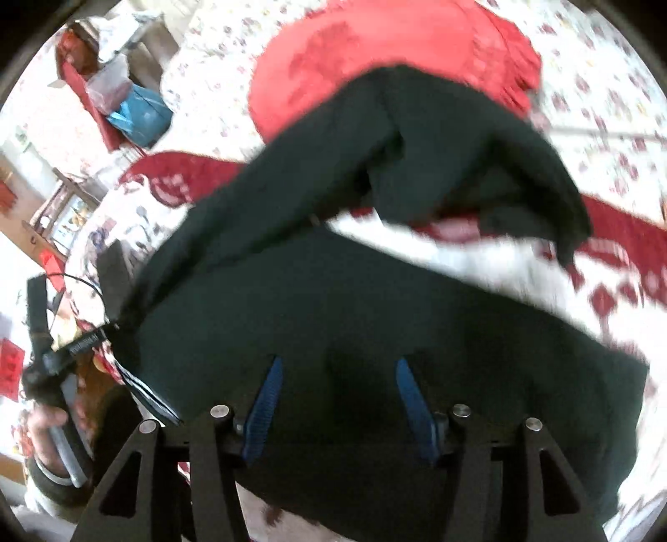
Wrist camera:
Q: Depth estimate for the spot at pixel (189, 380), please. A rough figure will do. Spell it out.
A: Eighteen centimetres
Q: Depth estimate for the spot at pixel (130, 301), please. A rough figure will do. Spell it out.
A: Twenty-two centimetres
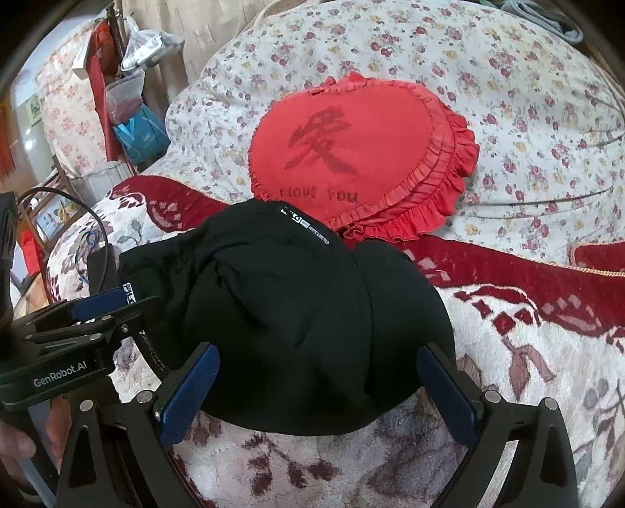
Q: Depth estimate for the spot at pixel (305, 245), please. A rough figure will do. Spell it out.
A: Twenty-nine centimetres
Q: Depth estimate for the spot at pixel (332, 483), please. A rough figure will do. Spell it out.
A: Thirteen centimetres
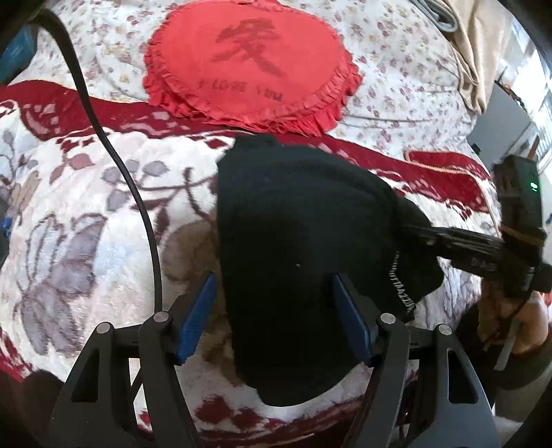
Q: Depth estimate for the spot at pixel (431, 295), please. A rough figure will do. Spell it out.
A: Twenty-two centimetres
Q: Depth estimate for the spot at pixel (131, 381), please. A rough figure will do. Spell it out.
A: Ten centimetres
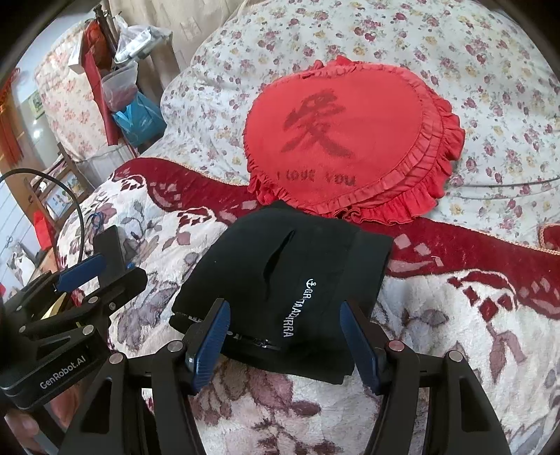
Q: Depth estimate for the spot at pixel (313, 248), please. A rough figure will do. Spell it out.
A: Twenty-one centimetres
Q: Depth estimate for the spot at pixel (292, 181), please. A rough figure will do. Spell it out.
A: Thirty-four centimetres
